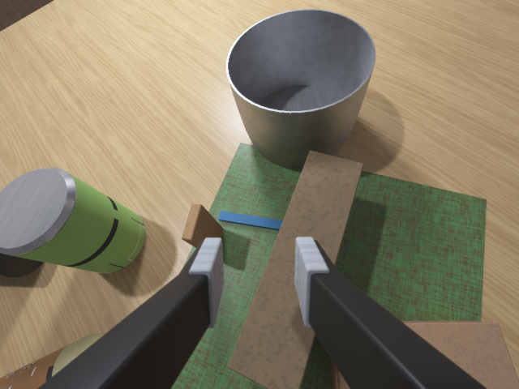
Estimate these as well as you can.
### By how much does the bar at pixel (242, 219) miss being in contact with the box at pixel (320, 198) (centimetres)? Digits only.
1

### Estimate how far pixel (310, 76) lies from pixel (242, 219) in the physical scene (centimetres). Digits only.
20

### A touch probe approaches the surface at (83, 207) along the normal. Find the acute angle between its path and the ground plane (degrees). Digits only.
0

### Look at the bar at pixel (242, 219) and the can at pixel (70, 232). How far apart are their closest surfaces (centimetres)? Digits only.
9

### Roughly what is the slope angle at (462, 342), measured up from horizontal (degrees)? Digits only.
0

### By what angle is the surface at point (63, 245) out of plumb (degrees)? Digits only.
0

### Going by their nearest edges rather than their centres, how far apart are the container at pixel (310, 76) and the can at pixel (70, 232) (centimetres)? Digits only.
15

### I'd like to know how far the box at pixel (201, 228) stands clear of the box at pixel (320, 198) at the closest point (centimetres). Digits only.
6

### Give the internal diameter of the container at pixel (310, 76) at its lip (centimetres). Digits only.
13

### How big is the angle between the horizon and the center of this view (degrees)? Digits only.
64

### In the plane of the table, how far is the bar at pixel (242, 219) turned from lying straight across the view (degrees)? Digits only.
12

